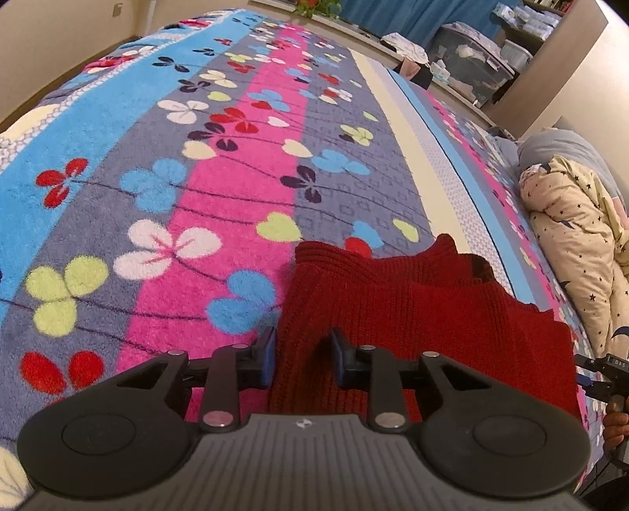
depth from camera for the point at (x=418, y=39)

1763 mm

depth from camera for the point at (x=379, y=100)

699 mm

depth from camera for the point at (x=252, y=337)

200 mm

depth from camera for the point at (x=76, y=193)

193 mm

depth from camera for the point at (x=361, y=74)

820 mm

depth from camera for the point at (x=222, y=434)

54 mm

